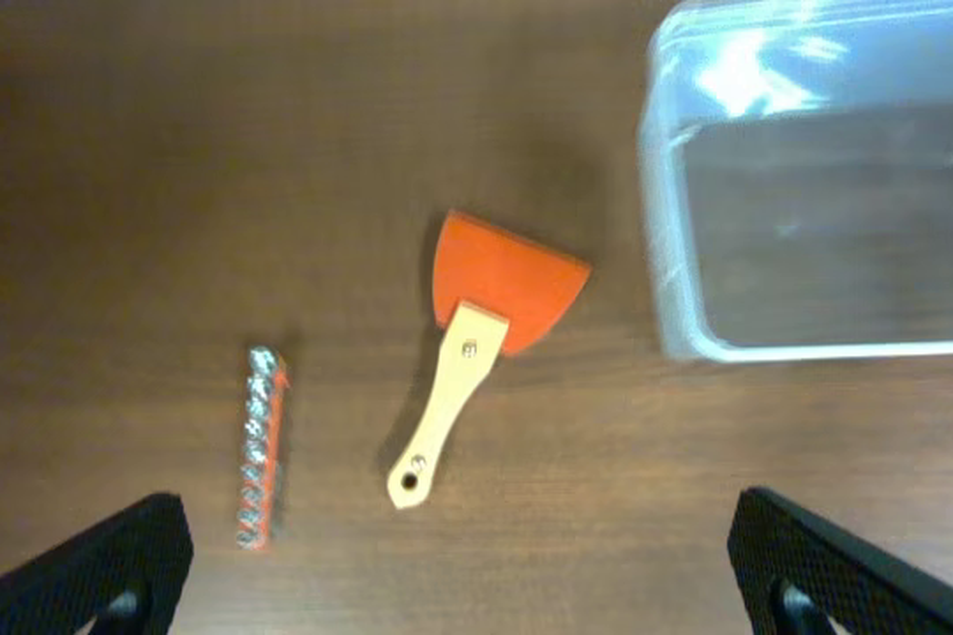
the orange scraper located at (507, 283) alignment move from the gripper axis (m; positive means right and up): [0.027, -0.067]
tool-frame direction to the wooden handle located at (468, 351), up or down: down
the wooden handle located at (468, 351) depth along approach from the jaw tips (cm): 24.0
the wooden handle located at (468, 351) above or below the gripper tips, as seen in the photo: above
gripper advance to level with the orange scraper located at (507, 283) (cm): 26.6
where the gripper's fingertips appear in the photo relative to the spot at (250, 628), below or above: above
